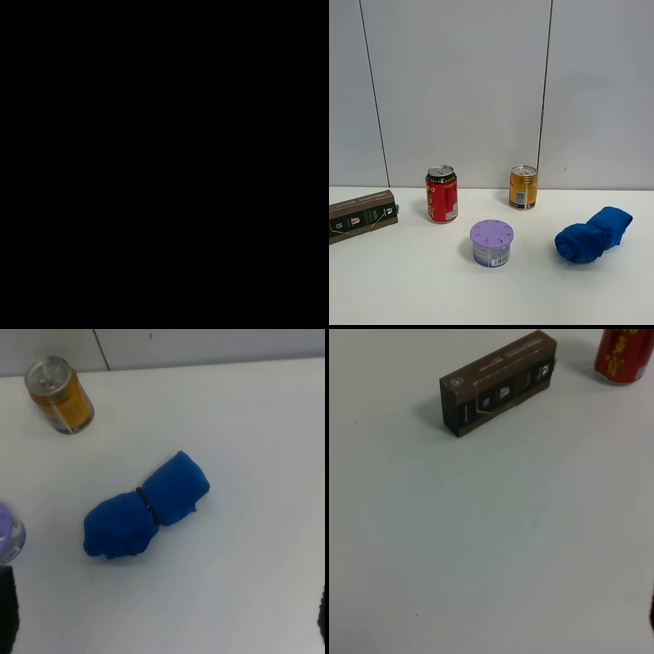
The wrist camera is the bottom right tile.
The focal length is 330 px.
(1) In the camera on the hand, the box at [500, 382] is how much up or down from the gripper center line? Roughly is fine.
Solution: 3 cm up in the tool frame.
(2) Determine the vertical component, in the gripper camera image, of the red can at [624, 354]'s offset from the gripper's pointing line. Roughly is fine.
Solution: Move 6 cm up.
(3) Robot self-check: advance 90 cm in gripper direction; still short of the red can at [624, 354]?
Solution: no
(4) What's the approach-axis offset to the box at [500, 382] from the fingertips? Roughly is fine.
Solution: Around 34 cm to go.
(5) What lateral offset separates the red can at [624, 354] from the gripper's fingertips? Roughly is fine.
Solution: Looks like 21 cm to the right.
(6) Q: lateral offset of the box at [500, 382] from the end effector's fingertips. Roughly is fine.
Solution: I'd say 5 cm to the right.
